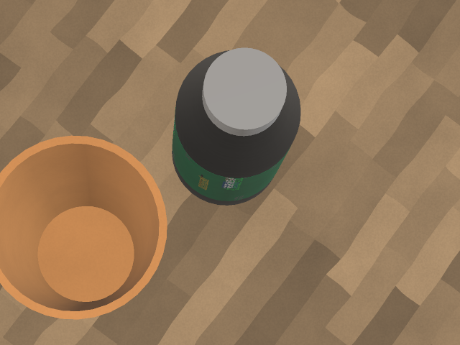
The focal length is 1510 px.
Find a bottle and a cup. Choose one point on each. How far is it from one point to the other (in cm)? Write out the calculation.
Bottle: pixel (233, 125), depth ≈ 54.0 cm
Cup: pixel (78, 227), depth ≈ 66.6 cm
Gap in the image plane ≈ 7.9 cm
Depth gap = 66.6 - 54.0 = 12.6 cm
Straight-line distance = sqrt(gap in the image plane^2 + depth gap^2) = sqrt(7.9^2 + 12.6^2) = 14.9 cm
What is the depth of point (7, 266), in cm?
57.9
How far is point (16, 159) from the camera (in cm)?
56.6
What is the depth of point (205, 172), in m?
0.600
